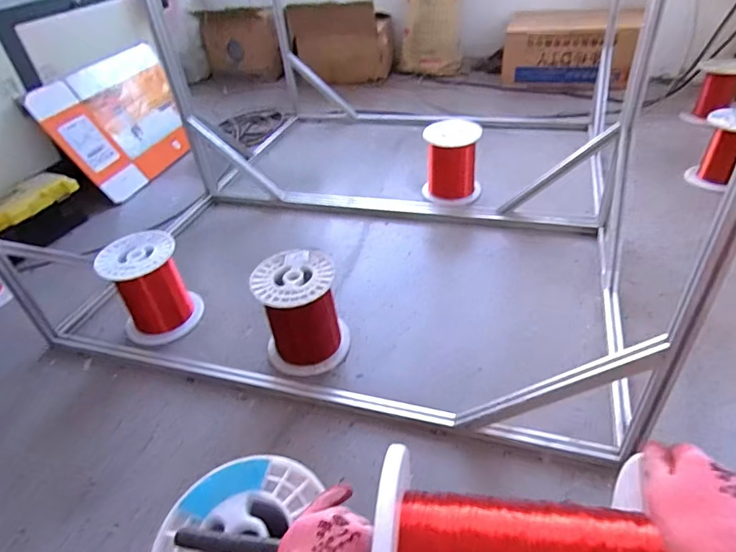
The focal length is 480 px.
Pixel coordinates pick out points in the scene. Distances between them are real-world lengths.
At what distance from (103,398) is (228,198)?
865mm

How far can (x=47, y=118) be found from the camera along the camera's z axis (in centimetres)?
176.1

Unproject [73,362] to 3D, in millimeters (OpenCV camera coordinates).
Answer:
(-757, 222, 1234)

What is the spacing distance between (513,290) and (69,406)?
118.3cm

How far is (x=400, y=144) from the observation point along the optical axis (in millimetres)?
2062

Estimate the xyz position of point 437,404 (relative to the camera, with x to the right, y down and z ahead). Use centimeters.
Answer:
(16.1, 29.6, 110.4)

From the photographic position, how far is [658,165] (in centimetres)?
171.2

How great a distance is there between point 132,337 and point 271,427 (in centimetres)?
50.9

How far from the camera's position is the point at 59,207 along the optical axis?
172.9 centimetres

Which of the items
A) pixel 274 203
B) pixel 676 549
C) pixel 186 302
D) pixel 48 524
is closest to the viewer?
pixel 676 549

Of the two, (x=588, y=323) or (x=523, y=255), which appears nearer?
(x=588, y=323)

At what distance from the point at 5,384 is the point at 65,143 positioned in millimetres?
989

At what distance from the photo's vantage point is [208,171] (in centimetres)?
181.7

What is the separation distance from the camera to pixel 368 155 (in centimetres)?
201.8

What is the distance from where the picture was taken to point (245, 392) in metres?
1.11

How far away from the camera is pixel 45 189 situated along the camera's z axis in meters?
1.64

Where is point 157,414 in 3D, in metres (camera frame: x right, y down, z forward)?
(-0.488, 0.321, 1.111)

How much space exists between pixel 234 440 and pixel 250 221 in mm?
902

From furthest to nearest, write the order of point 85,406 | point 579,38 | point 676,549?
1. point 579,38
2. point 85,406
3. point 676,549

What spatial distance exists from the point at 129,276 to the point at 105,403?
1.016 feet

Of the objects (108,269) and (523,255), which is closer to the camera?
(108,269)

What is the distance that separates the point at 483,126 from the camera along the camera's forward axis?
162.3cm
